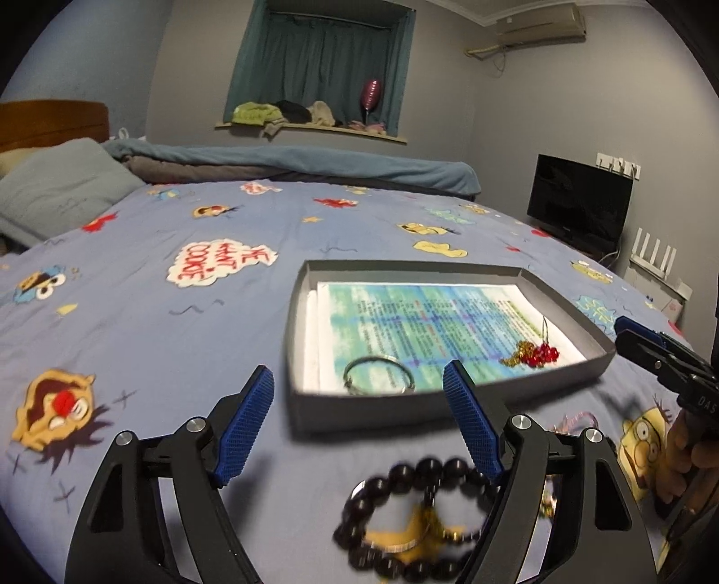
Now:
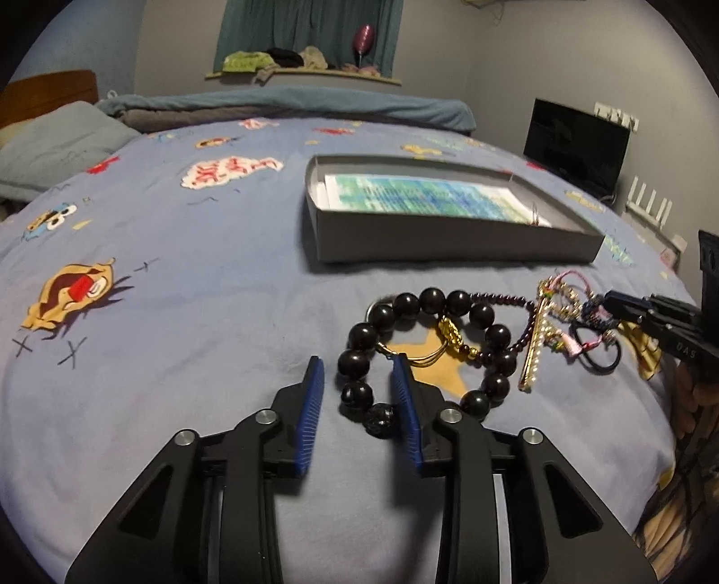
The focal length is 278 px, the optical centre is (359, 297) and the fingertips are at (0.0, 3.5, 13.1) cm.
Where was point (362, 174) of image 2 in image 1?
[358, 283]
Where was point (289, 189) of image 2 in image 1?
[276, 302]
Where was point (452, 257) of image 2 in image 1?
[446, 416]
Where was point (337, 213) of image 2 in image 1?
[315, 396]
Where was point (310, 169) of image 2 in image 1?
[301, 277]
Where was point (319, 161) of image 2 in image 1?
[311, 267]
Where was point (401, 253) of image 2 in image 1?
[390, 419]
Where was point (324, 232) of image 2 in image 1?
[305, 409]
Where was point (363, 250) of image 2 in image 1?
[347, 422]
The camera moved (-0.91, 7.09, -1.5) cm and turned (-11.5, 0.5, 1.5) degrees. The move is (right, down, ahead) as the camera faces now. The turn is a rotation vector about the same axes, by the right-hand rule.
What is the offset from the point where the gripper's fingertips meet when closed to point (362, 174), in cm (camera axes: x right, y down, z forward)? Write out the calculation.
Match in image 1: (358, 283)
Lens distortion: too large to triangulate
Estimated depth ≈ 31.7 cm
Right of the camera ≈ 0.3 cm
Down from the camera ≈ -15.0 cm
From the fingertips = (right, down, depth) − fingertips = (0.3, -15.0, 31.7) − (0.0, 3.5, 13.1) = (0.3, -18.5, 18.6) cm
Would the fingertips close on that exact spot? no
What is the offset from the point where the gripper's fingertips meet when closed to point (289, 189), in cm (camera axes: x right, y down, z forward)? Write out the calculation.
Match in image 1: (276, 302)
Lens distortion: too large to triangulate
Estimated depth ≈ 28.4 cm
Right of the camera ≈ -7.8 cm
Down from the camera ≈ -12.0 cm
From the fingertips = (right, down, depth) − fingertips = (-7.8, -12.0, 28.4) − (0.0, 3.5, 13.1) = (-7.8, -15.5, 15.3) cm
Would the fingertips close on that exact spot? no
